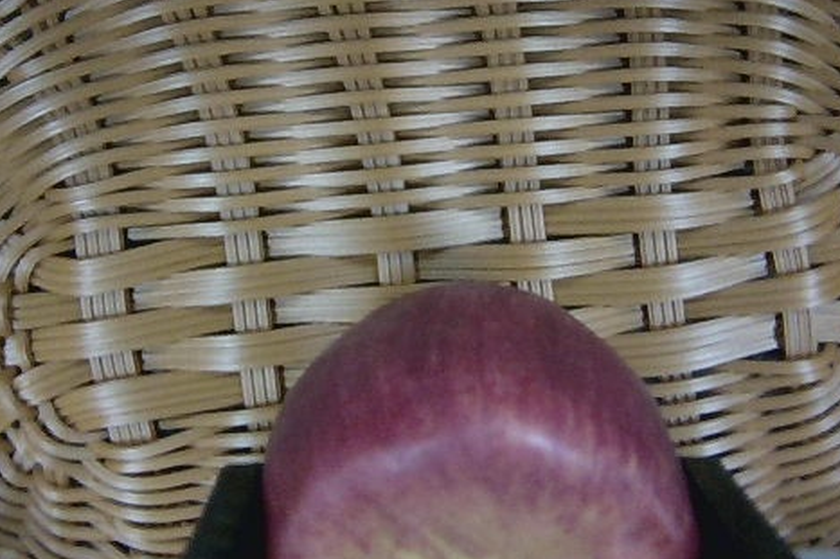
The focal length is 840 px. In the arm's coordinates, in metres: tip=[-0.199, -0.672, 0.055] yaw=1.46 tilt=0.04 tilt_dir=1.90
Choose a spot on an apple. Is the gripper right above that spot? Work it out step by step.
Apple: at (475, 470)
Spot straight below the gripper: (466, 493)
Gap right in the picture: about -0.002 m
Gap up in the picture: about 0.022 m
Picture right, in the arm's axes = (cos(yaw), sin(yaw)) = (cos(1.46), sin(1.46)) = (0.111, 0.994)
Picture up, in the arm's axes = (-sin(yaw), cos(yaw)) = (-0.994, 0.111)
Move = gap right * picture right + gap up * picture up = -0.002 * (0.111, 0.994) + 0.022 * (-0.994, 0.111) = (-0.022, 0.000) m
Target = tip + move = (-0.199, -0.672) + (-0.022, 0.000) = (-0.221, -0.672) m
Length of the move = sqrt((-0.022)^2 + 0.000^2) = 0.022 m
Lined up (within 0.02 m)? 0.022 >= 0.02, so no
